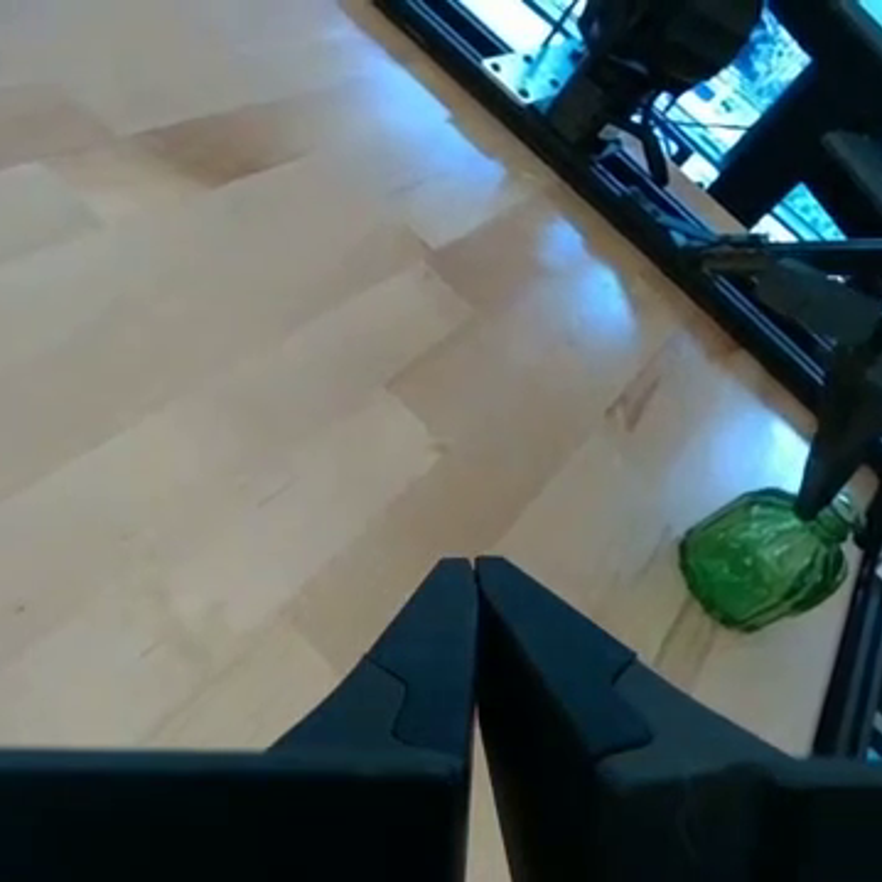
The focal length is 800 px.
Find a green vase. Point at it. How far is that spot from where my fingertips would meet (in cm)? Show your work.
Where the fingertips would meet: pixel (466, 589), depth ≈ 11.0 cm
Green vase: pixel (765, 566), depth ≈ 39.4 cm
Forward = object depth - fingertip depth = 39.4 - 11.0 = 28.4 cm
Right of the fingertips ≈ 17.5 cm
Down from the fingertips ≈ 3.9 cm
Total distance = √(forward² + right² + down²) = √(28.4² + 17.5² + 3.9²) = 33.6 cm
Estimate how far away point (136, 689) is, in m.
0.265
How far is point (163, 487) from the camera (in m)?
0.311
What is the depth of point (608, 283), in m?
0.560
